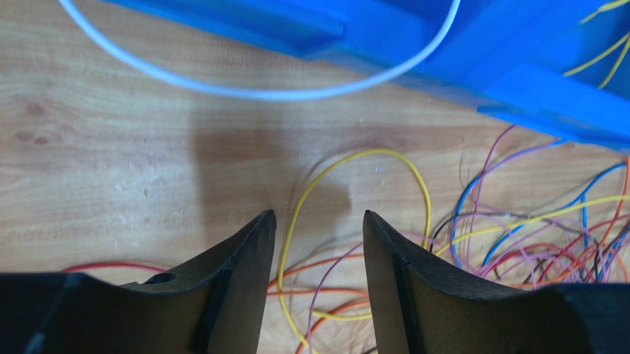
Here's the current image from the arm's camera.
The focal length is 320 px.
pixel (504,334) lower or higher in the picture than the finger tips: lower
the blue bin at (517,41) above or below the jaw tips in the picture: above
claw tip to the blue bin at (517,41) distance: 4 in
